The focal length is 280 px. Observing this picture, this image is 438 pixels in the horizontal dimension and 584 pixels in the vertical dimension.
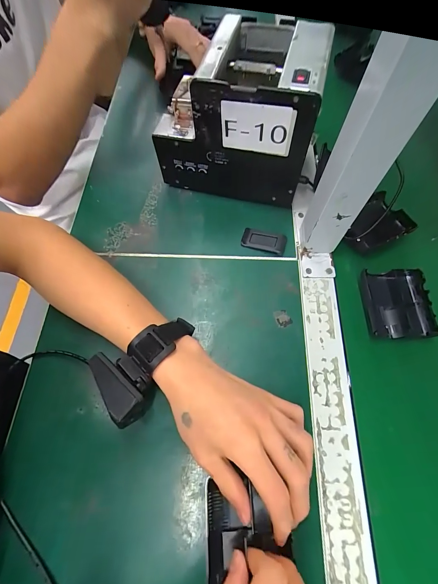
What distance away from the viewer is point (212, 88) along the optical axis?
0.272 m

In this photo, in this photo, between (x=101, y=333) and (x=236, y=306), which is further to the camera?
(x=236, y=306)

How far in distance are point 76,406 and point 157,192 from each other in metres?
0.286

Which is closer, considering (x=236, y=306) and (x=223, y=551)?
(x=223, y=551)

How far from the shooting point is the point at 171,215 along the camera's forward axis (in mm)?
379

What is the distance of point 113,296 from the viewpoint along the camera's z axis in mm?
278

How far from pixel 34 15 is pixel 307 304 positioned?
62.8 cm

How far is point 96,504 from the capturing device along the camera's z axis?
0.251 meters

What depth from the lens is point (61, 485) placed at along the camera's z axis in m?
0.258

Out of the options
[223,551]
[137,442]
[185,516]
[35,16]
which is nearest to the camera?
[223,551]

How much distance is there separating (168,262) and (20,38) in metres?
0.418

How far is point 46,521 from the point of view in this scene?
245mm

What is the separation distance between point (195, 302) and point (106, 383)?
0.128m

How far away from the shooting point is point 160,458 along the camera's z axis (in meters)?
0.268

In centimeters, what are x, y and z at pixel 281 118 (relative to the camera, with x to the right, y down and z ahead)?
(6.1, -16.8, 26.9)

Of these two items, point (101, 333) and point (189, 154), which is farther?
point (189, 154)

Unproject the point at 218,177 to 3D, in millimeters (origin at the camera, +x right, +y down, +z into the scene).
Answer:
(-1, -149, 359)

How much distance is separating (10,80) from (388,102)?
0.520 metres

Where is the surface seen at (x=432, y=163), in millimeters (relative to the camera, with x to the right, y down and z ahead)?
(341, -206, 444)

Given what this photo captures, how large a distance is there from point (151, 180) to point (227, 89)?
0.559 feet

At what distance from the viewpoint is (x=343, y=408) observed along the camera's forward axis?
0.918ft

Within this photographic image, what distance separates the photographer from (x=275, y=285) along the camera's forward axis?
333 mm

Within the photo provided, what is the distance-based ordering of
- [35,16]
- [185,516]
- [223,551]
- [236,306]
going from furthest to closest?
[35,16] → [236,306] → [185,516] → [223,551]
